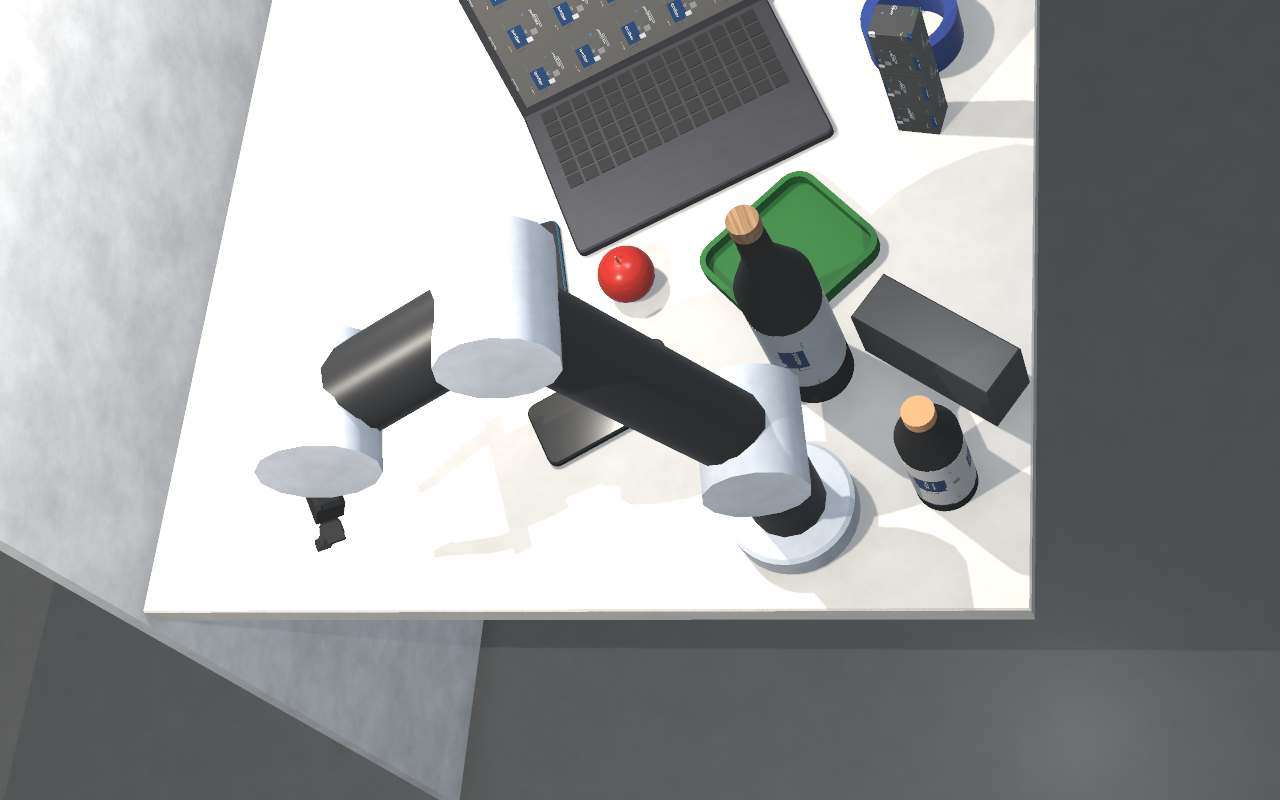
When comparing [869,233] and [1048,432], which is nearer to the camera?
[869,233]

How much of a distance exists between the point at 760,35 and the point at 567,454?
51.8 centimetres

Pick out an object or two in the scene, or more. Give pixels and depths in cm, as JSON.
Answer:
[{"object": "bottle", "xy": [788, 309], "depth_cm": 165.5}, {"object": "box", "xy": [908, 68], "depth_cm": 180.8}]

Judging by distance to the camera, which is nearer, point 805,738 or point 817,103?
point 817,103

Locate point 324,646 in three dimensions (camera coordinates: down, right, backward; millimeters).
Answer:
(314, -402, -2341)

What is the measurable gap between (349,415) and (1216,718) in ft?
4.93

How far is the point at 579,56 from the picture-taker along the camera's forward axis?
6.675 ft

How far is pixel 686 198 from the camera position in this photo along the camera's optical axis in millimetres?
1955

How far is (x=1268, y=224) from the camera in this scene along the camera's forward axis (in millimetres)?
2713

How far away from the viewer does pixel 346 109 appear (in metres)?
2.17

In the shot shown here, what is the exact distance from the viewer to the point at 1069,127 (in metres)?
2.88

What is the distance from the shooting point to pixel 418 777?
258.9 centimetres

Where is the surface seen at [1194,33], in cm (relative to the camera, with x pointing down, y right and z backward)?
(-57.5, 87.0, -288.3)

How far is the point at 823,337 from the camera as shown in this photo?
5.658 feet

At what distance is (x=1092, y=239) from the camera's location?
278.9 cm

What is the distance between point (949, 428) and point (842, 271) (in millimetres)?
298

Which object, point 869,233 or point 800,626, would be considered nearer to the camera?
point 869,233

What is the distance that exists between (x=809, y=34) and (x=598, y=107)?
0.24 metres
